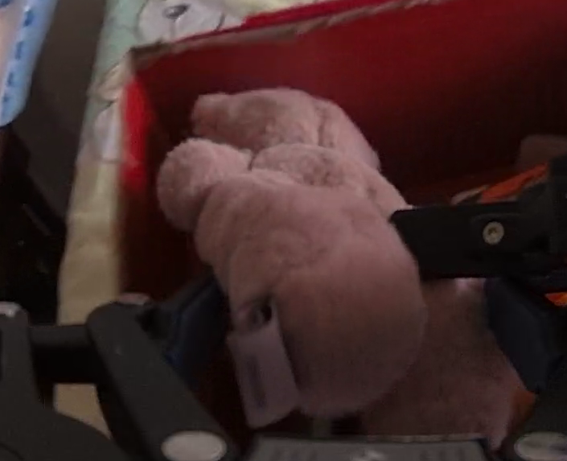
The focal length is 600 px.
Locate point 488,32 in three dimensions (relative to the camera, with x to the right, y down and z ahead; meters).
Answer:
(0.085, -0.082, 0.229)

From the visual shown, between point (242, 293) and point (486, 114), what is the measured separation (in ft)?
0.592

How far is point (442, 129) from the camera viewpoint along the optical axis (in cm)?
26.8

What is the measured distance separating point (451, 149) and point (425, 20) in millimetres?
78

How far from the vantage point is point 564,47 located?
0.239m

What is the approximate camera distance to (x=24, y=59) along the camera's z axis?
18.55 inches

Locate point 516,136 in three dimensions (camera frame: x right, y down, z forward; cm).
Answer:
(11.5, -4.5, 27.8)

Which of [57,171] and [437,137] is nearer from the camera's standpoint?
[437,137]

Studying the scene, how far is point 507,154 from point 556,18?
8.1 cm

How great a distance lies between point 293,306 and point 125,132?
0.331 feet

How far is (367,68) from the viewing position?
23.6 cm

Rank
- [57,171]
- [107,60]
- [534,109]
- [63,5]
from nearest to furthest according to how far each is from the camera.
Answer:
[534,109] → [107,60] → [63,5] → [57,171]

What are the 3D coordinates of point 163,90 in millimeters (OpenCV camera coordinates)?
(-48, -54, 230)

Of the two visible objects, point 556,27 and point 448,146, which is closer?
point 556,27

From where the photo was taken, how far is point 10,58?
460 mm

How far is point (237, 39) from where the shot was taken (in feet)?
0.713

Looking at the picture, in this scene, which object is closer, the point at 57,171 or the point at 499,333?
the point at 499,333

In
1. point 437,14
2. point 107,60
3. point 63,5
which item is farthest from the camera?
point 63,5

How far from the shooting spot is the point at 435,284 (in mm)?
142

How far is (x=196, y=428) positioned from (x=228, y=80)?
181 millimetres

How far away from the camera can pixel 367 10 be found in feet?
0.705

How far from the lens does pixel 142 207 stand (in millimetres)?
199
